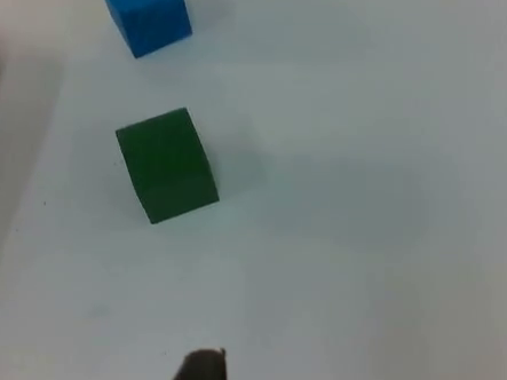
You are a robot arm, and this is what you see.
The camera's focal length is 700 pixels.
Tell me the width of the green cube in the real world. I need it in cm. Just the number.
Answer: 4.9
